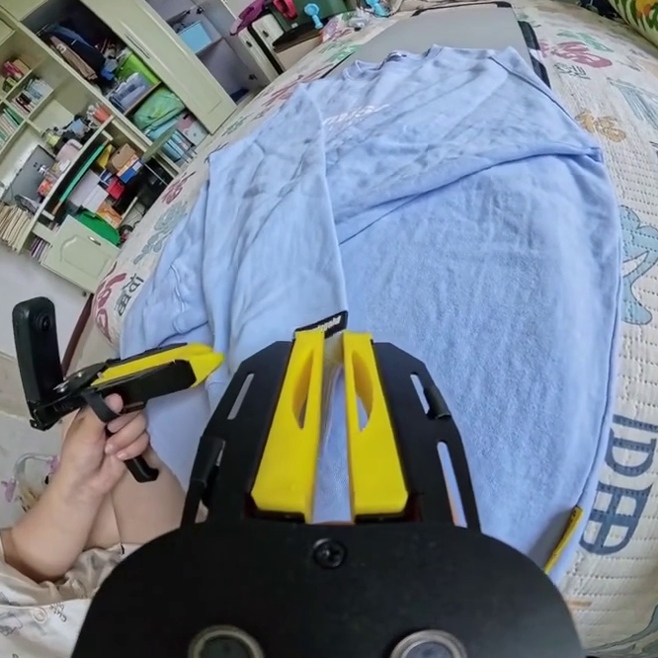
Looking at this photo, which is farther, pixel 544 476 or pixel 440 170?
pixel 440 170

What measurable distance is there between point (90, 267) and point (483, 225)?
11.800 ft

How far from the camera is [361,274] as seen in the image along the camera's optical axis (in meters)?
0.306

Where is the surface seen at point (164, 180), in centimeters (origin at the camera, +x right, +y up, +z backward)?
(-187.3, 171.2, -263.2)

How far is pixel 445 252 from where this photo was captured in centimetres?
26.8

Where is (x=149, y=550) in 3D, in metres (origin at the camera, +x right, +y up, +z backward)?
(-0.038, -0.046, -0.040)

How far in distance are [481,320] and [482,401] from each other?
71 millimetres

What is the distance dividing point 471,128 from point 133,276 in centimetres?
90.7

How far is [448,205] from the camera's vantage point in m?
0.289

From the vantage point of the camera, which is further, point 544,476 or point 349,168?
point 349,168

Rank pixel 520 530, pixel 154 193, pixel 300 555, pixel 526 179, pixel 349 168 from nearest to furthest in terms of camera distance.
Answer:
pixel 300 555 < pixel 520 530 < pixel 526 179 < pixel 349 168 < pixel 154 193

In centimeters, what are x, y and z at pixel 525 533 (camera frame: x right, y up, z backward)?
(15.0, -15.4, -14.5)

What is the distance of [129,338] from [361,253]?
48.0 centimetres

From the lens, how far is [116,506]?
14.51 inches

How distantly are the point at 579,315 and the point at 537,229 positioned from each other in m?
0.098

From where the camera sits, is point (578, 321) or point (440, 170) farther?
point (440, 170)

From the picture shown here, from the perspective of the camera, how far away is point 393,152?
352 mm

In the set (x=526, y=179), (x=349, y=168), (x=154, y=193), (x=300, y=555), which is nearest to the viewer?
(x=300, y=555)

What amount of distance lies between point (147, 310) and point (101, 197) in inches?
137.88

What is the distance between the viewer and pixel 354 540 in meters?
0.045

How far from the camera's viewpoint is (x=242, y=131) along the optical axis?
34.13 inches

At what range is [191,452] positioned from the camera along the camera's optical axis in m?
0.312

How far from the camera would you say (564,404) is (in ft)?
0.546
